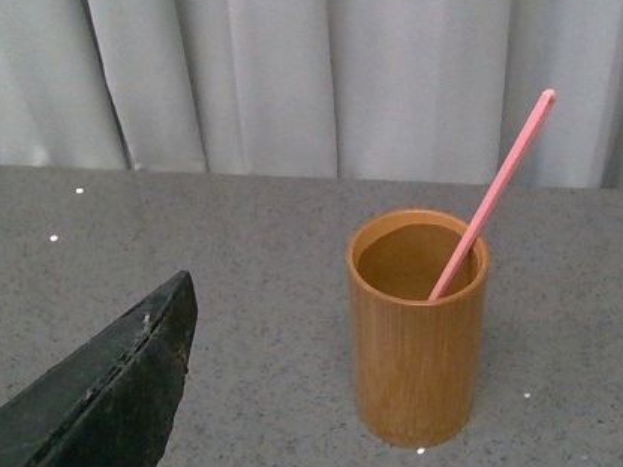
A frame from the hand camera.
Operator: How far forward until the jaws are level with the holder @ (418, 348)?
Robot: Still 0.155m.
